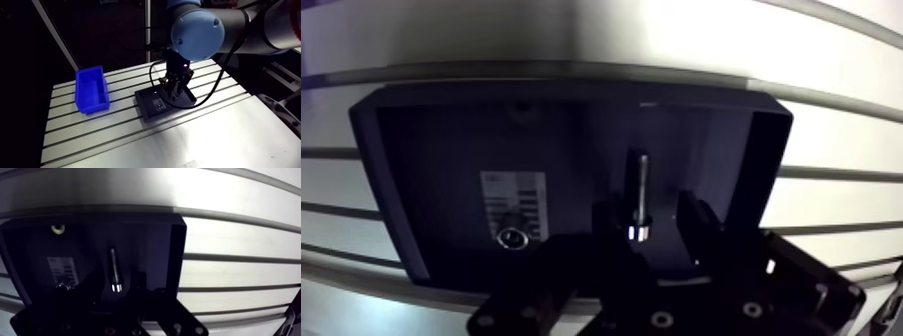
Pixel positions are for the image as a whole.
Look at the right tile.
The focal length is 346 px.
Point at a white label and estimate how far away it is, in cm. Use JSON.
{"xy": [514, 201], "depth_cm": 18.9}
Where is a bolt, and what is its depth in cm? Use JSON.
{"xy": [640, 192], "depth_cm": 17.6}
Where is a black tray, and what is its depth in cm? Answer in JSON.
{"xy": [757, 152], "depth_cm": 16.4}
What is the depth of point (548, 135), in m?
0.169
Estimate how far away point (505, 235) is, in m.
0.196
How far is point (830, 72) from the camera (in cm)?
15.4
